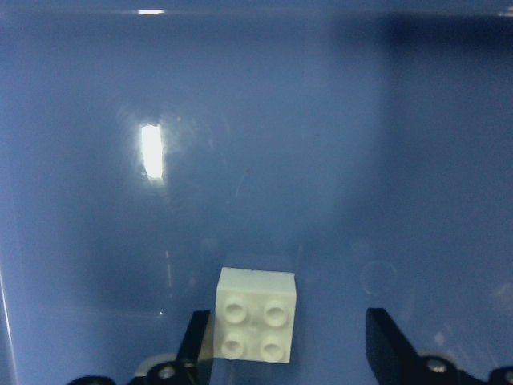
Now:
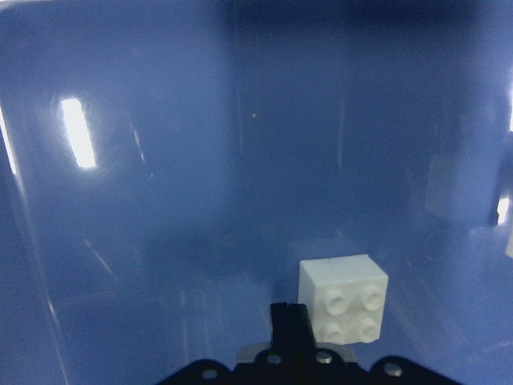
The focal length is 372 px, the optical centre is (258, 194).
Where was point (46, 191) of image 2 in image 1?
[2, 164]
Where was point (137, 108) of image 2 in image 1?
[79, 101]
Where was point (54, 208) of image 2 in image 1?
[7, 179]
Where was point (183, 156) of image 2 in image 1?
[115, 148]
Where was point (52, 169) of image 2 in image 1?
[9, 146]
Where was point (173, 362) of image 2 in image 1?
[96, 346]
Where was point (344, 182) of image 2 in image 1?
[270, 194]
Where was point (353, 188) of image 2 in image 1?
[279, 201]
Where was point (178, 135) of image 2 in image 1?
[112, 128]
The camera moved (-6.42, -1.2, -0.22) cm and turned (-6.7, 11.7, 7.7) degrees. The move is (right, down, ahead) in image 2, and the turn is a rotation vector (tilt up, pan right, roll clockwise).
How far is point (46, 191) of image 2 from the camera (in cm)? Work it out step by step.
In image 1: (2, 164)
Lens distortion: small
Without the rotation = (2, 164) rotated by (6.7, -11.7, -7.7) degrees = (-140, 157)
Shift in x = -140 - 46 = -186 px
Pixels from centre = -140 - 258 = -398 px
Depth = (focal length · move right - pixels from centre · move ahead) / shift = (372 · (-6.42) - (-398) · (-0.22)) / (-186) = (-2388.24 - 87.56) / (-186) = -2475.8 / (-186) = 13.3 cm
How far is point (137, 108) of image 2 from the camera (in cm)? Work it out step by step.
In image 1: (79, 101)
Lens distortion: small
Without the rotation = (79, 101) rotated by (6.7, -11.7, -7.7) degrees = (-52, 72)
Shift in x = -52 - 137 = -189 px
Pixels from centre = -52 - 258 = -310 px
Depth = (focal length · move right - pixels from centre · move ahead) / shift = (372 · (-6.42) - (-310) · (-0.22)) / (-189) = (-2388.24 - 68.2) / (-189) = -2456.44 / (-189) = 13.0 cm
